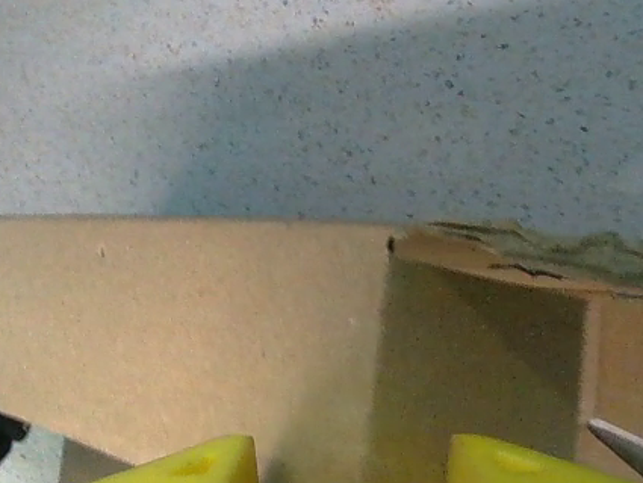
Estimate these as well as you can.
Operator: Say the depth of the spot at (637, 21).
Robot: 22.2 centimeters
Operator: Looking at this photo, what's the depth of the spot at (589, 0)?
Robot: 23.4 centimeters
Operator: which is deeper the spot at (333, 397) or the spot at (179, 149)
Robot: The spot at (179, 149)
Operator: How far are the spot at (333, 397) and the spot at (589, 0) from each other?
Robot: 21.5 centimeters
